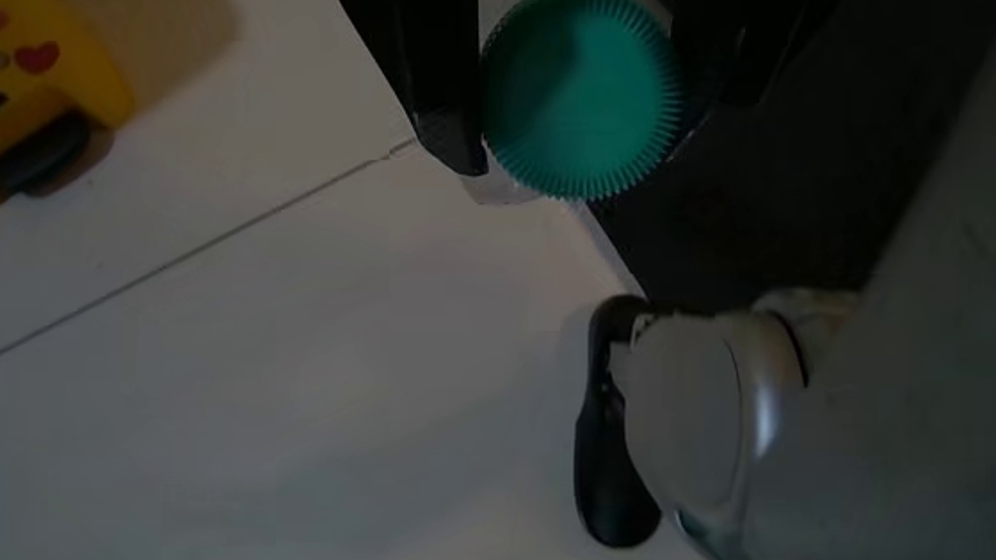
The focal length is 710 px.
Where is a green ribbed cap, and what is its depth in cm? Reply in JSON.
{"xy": [580, 91], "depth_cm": 9.5}
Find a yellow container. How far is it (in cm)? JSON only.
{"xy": [6, 88], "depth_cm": 53.9}
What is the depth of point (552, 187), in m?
0.098
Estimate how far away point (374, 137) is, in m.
0.642
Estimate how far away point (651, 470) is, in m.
0.312
